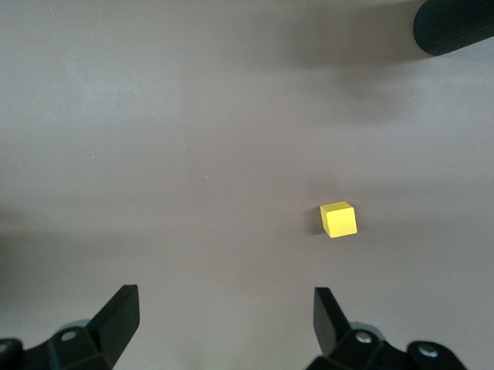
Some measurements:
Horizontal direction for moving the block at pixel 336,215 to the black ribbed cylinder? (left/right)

right

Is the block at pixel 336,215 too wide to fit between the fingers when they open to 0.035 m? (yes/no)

Yes.

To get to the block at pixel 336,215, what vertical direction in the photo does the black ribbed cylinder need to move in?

down

